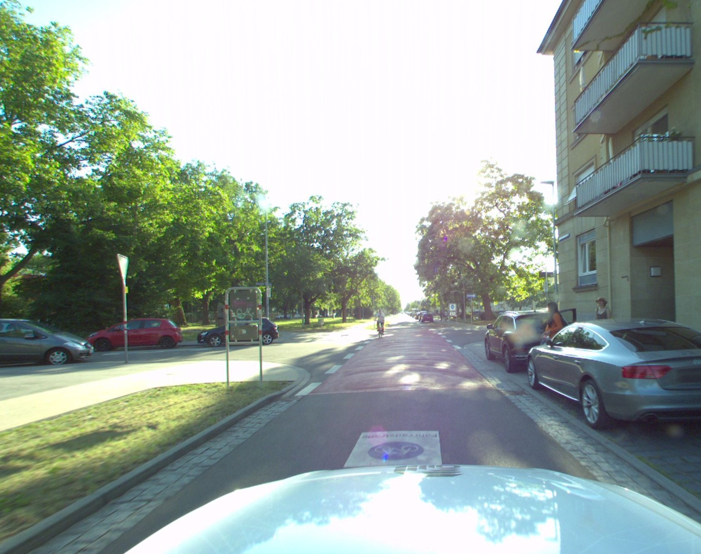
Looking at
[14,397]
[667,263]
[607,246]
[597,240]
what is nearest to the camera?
[14,397]

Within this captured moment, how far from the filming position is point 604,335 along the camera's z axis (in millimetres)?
4898

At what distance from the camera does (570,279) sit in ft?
54.2

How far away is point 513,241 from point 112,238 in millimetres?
29881

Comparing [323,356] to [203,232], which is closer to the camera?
[323,356]

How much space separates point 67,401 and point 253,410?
3594 mm

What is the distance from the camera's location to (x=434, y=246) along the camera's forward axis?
39.1 meters

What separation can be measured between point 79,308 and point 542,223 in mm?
34956

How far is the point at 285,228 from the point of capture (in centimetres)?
4305

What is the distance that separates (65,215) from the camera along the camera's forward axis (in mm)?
26970

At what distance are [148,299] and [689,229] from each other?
28367mm

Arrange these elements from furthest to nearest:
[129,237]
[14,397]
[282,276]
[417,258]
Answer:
1. [417,258]
2. [282,276]
3. [129,237]
4. [14,397]

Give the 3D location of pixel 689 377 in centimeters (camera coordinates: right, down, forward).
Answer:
(377, 108, 386)

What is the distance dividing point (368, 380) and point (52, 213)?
2468 cm

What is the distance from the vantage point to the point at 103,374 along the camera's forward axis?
38.7 feet

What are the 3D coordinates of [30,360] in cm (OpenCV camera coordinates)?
(-1008, 276, 1503)

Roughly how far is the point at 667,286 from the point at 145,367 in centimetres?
1674

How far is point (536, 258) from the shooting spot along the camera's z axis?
4207cm

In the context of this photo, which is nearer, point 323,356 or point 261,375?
point 261,375

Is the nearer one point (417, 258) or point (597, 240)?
point (597, 240)

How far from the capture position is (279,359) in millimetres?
15158

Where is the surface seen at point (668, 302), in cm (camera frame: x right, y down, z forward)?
(1035, 76, 1160)

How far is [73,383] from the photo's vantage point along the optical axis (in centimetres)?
1025
